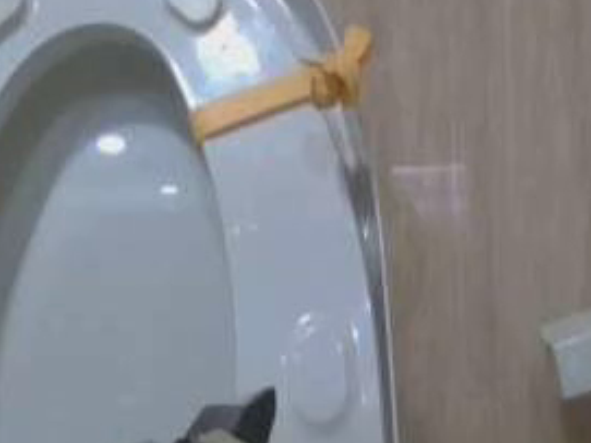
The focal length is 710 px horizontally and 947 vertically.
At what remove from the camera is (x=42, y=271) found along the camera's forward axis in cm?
49.8

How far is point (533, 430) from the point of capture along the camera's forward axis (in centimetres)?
59.7

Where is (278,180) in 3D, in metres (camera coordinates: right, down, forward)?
(-0.008, -0.018, 0.416)

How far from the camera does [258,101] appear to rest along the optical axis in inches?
17.22

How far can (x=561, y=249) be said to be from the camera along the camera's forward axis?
1.997ft

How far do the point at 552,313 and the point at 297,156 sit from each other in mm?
306

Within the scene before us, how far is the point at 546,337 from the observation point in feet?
1.93

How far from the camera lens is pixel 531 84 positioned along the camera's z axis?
62.7 cm

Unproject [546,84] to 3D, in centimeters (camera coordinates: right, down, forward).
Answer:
(23.2, -9.5, 62.5)

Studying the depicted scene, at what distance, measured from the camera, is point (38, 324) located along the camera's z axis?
49.2cm

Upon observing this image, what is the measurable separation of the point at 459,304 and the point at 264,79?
265 millimetres

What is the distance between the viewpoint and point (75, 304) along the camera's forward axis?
491 mm

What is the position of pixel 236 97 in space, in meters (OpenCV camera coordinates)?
(-0.033, -0.056, 0.442)

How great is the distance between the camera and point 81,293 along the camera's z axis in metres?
0.49

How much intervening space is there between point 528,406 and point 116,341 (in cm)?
34.3

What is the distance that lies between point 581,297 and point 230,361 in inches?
12.79

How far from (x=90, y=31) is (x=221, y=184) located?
0.455ft

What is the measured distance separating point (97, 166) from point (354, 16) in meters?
0.27
